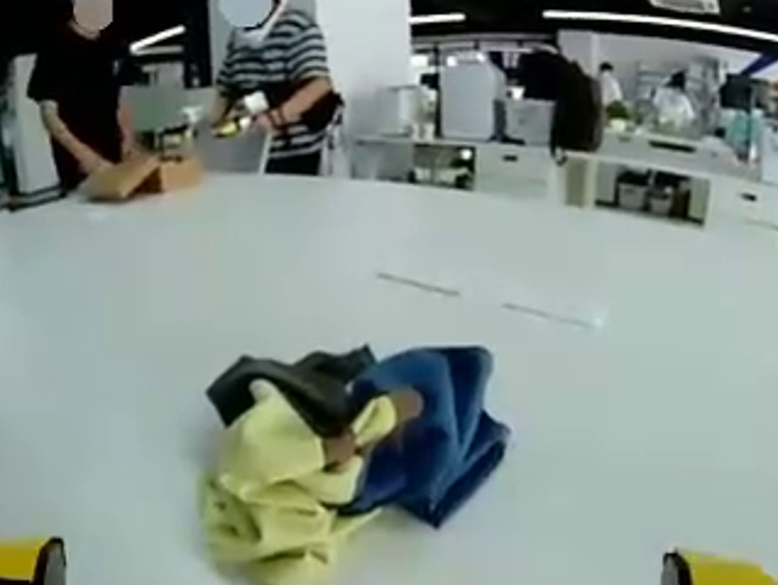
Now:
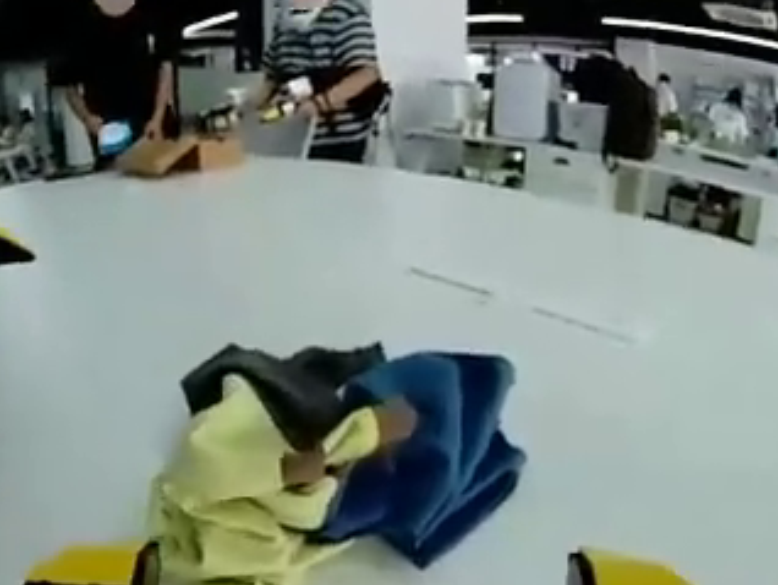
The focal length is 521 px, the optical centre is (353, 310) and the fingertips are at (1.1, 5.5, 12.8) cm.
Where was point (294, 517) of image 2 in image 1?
[330, 494]
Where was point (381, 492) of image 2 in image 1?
[397, 467]
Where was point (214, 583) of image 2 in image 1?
[272, 558]
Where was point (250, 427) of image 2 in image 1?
[289, 420]
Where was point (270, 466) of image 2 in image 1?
[313, 450]
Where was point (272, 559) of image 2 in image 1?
[317, 531]
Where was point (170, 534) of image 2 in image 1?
[221, 521]
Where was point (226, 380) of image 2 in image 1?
[253, 385]
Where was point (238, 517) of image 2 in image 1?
[285, 498]
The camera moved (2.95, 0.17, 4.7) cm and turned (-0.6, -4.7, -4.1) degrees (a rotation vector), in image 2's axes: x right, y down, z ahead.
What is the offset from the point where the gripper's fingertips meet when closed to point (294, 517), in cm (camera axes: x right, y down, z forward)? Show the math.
Same point in image 1: (330, 494)
Lens distortion: small
With the camera's turn undone = (330, 494) rotated by (0.6, 4.7, 4.1) degrees = (360, 487)
Parallax in x = 360 - 294 = 66 px
Pixels from centre = 360 - 353 = 7 px
Depth = (focal length * move right - pixels from centre * move ahead) / parallax = (521 * 2.95 - 7 * 4.7) / 66 = (1536.95 - 32.9) / 66 = 1504.05 / 66 = 22.8 cm
Right of the camera ~ -2.7 cm
Down from the camera ~ 9.7 cm
Offset = (right, down, depth) - fingertips = (-2.7, 9.7, 22.8) - (1.1, 5.5, 12.8) = (-3.8, 4.2, 10.0) cm
Between the fingers? no
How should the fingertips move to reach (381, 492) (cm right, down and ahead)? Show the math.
Same point in image 1: (397, 467)
Lens distortion: small
With the camera's turn undone = (397, 467) rotated by (0.6, 4.7, 4.1) degrees = (429, 467)
Parallax in x = 429 - 381 = 48 px
Pixels from centre = 429 - 353 = 76 px
Depth = (focal length * move right - pixels from centre * move ahead) / parallax = (521 * 2.95 - 76 * 4.7) / 48 = (1536.95 - 357.2) / 48 = 1179.75 / 48 = 24.6 cm
Right of the camera ~ 1.4 cm
Down from the camera ~ 9.0 cm
Offset = (right, down, depth) - fingertips = (1.4, 9.0, 24.6) - (1.1, 5.5, 12.8) = (0.3, 3.5, 11.8) cm
Between the fingers? no
